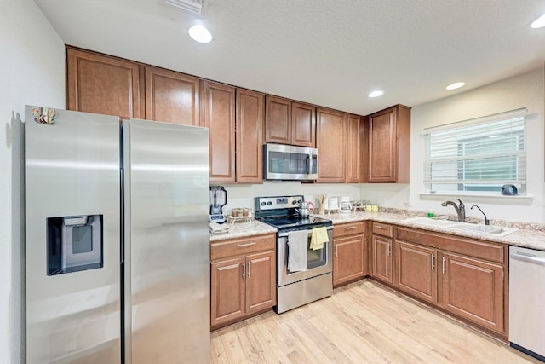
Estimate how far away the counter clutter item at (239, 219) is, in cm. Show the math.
Edges: (227, 219), (252, 220)
True size ≈ 29.7 cm
Size in the image = √((252 - 227)² + (220 - 219)²) = 25 px
Focal length ≈ 210 px
Depth = focal length · true size / size in the image = 210 · 29.7 / 25 = 249.5 cm
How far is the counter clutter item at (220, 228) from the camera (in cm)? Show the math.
Edges: (209, 228), (229, 228)
True size ≈ 18.3 cm
Size in the image = 229 - 209 = 20 px
Depth = focal length · true size / size in the image = 210 · 18.3 / 20 = 192.2 cm
